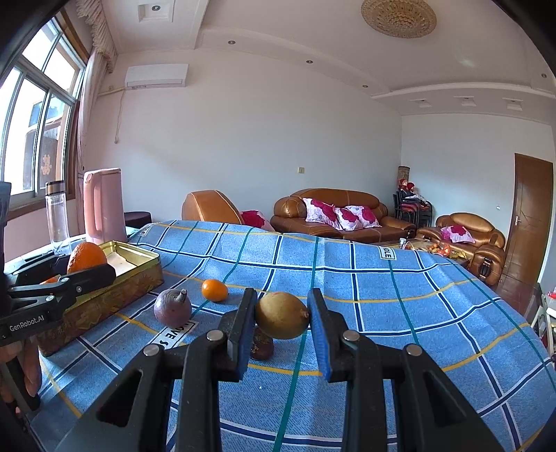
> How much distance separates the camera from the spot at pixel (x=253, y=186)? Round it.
Maybe 272 cm.
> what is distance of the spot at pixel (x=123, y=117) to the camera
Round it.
That's 171 cm.
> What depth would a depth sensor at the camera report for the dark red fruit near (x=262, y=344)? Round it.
20 cm from the camera.
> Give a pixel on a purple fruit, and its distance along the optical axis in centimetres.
(x=173, y=307), 22 cm
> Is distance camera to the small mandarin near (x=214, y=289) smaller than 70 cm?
Yep.
